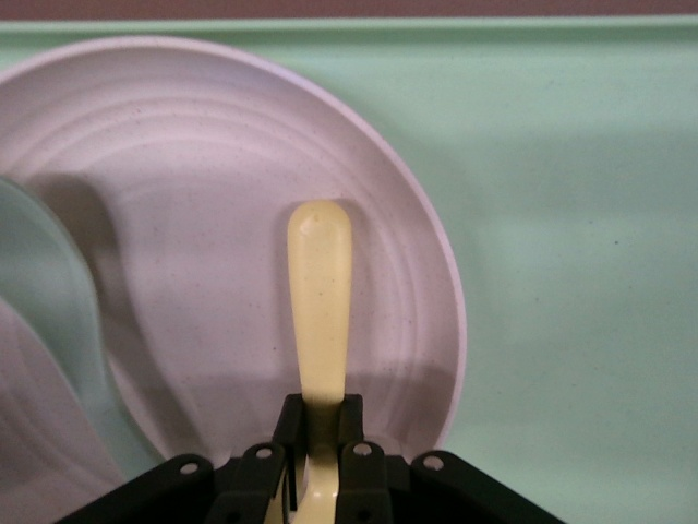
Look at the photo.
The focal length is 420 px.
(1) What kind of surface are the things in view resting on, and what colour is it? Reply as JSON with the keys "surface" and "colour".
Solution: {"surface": "tray", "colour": "light green"}
(2) Depth of the spot at column 28, row 94 from the viewer? Tell me briefly.
Solution: About 13.2 cm.
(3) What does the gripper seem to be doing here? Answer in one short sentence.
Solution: It seems to be picking up or putting down a yellow utensil over a plate.
(4) Camera distance of the spot at column 58, row 383? Tell me briefly.
Solution: The depth is 16.7 cm.
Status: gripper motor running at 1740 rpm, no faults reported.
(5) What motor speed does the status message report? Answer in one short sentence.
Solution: The gripper motor is running at 1740 rpm.
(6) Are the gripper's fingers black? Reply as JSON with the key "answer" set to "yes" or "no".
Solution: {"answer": "yes"}
